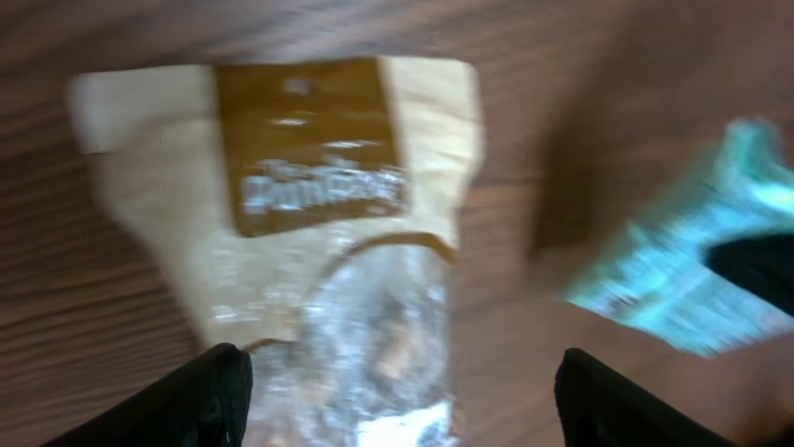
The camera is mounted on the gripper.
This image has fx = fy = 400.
> Give the along-axis distance from the fingertip plane to the packet at [282, 171]. (Unit: centimetres)
7.2 centimeters
> The packet at [282, 171] left of the gripper? Reply YES or NO.
YES
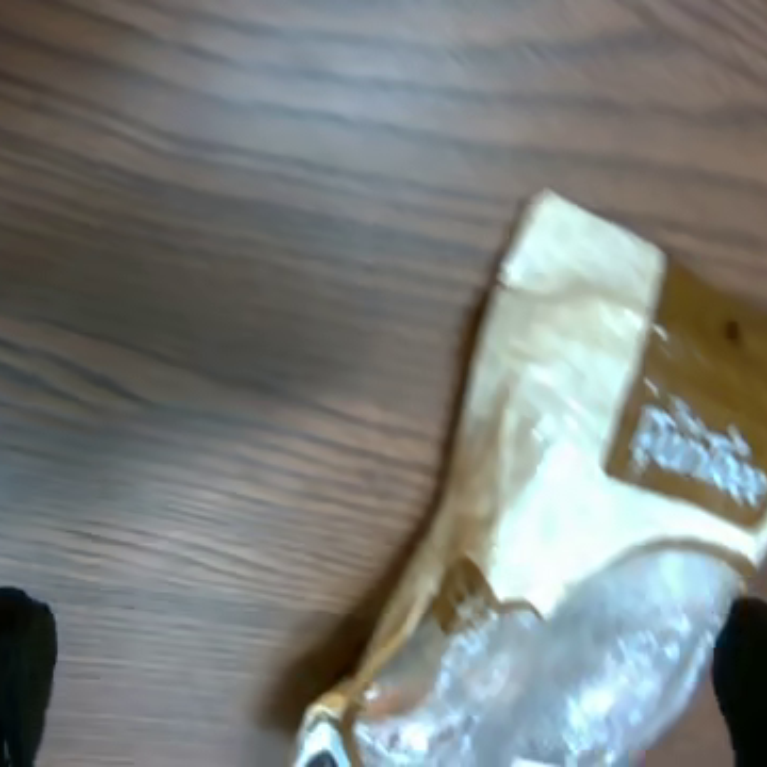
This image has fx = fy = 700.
> Give the along-axis distance from the fingertip plane to the packet. (Unit: centimetres)
10.1 centimeters
> The packet left of the gripper? Reply YES or NO.
NO
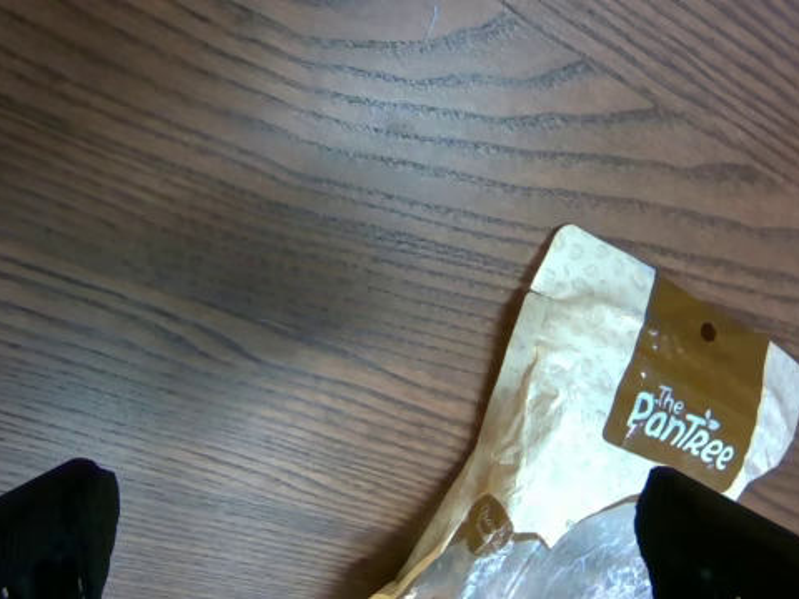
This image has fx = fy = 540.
> Give the along-axis distance from the fingertip plane to the packet. (Unit: centimetres)
9.1 centimeters
> The packet left of the gripper? Reply YES or NO.
NO
